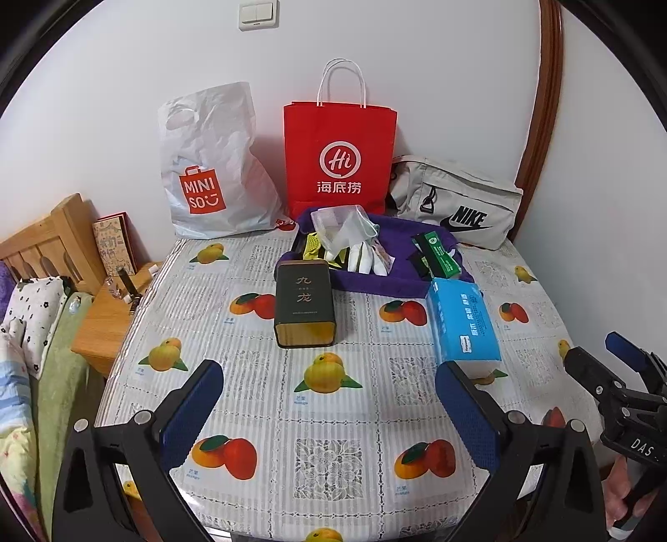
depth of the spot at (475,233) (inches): 21.4
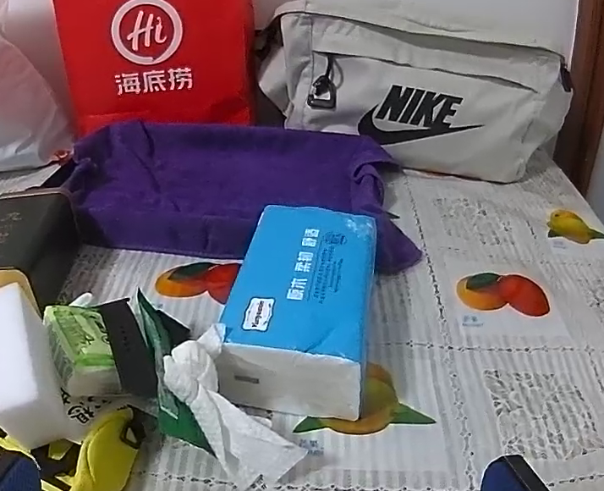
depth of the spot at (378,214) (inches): 17.5
